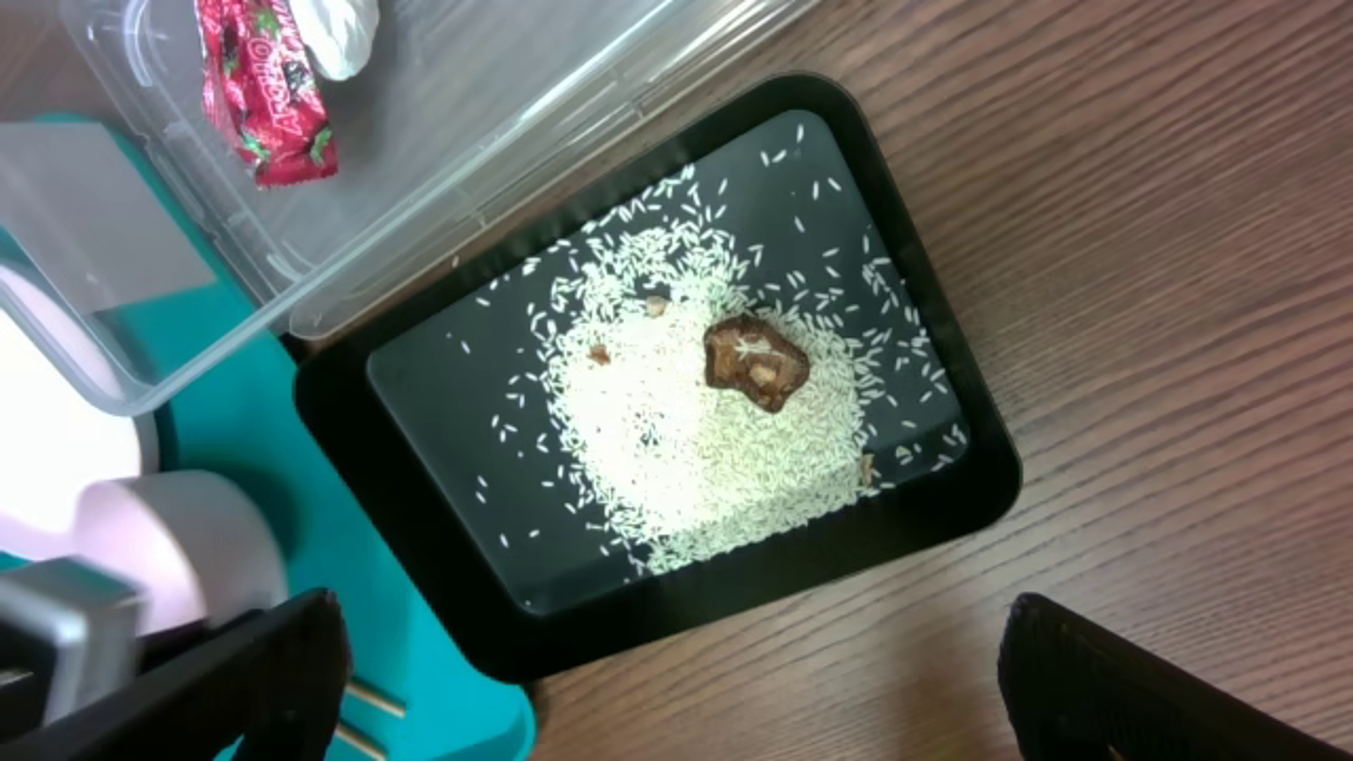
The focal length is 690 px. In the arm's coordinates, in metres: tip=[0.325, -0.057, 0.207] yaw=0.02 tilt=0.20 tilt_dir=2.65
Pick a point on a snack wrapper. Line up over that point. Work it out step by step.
Snack wrapper: at (261, 94)
Going straight down, the gripper lands at: (759, 300)
Error right in the picture ≈ -0.184 m
Error up in the picture ≈ 0.081 m
Picture right, in the arm's axes = (cos(yaw), sin(yaw)) = (cos(0.02), sin(0.02)) = (1.000, 0.020)
Picture up, in the arm's axes = (-sin(yaw), cos(yaw)) = (-0.020, 1.000)
Move = error right × picture right + error up × picture up = -0.184 × (1.000, 0.020) + 0.081 × (-0.020, 1.000) = (-0.186, 0.077) m
Target = tip + move = (0.325, -0.057) + (-0.186, 0.077) = (0.139, 0.020) m
Length of the move = √((-0.186)² + 0.077²) = 0.201 m
Lined up before moving (within 0.02 m)? 0.201 ≥ 0.02, so no
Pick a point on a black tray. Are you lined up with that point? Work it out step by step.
Black tray: at (523, 643)
Going straight down, the gripper lands at: (759, 300)
Error right in the picture ≈ -0.114 m
Error up in the picture ≈ -0.185 m
Picture right, in the arm's axes = (cos(yaw), sin(yaw)) = (cos(0.02), sin(0.02)) = (1.000, 0.020)
Picture up, in the arm's axes = (-sin(yaw), cos(yaw)) = (-0.020, 1.000)
Move = error right × picture right + error up × picture up = -0.114 × (1.000, 0.020) + (-0.185) × (-0.020, 1.000) = (-0.110, -0.187) m
Target = tip + move = (0.325, -0.057) + (-0.110, -0.187) = (0.215, -0.244) m
Length of the move = √((-0.110)² + (-0.187)²) = 0.217 m
Lined up (within 0.02 m)? 0.217 ≥ 0.02, so no
